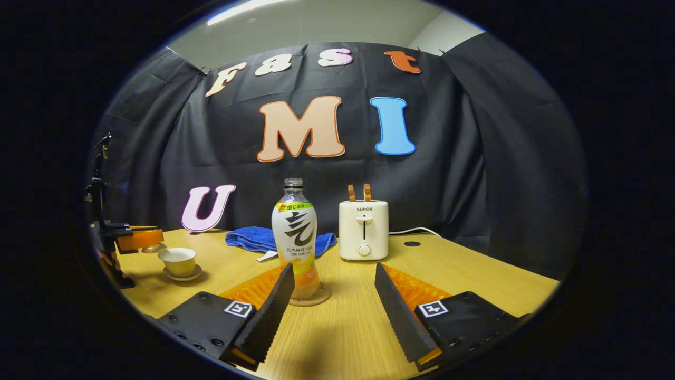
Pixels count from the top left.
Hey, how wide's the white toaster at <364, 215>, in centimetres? 13.1 cm
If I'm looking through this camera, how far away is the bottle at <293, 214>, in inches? 8.7 in
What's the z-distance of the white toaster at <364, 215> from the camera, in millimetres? 422 mm
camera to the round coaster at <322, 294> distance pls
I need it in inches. 10.1 in
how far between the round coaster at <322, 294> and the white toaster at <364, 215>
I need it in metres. 0.240 m
